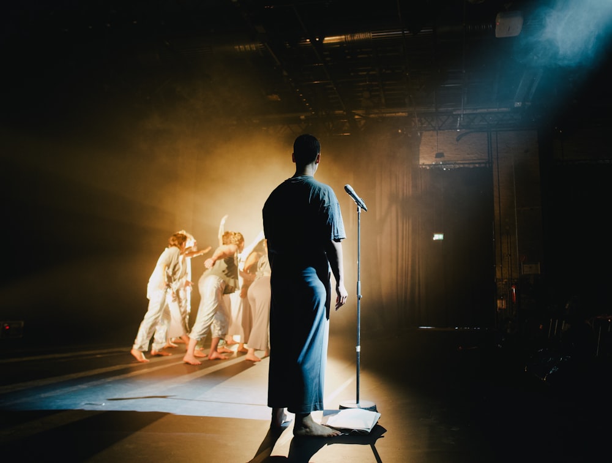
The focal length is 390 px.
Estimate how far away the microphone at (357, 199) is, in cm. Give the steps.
Edges: (345, 185), (367, 211)
True size across the line of sight: about 21.1 cm
Apparent size = sqrt((367 - 345)^2 + (211 - 185)^2) = 34 px
Distance from the camera = focal length * true size / apparent size = 390 * 21.1 / 34 = 242.0 cm
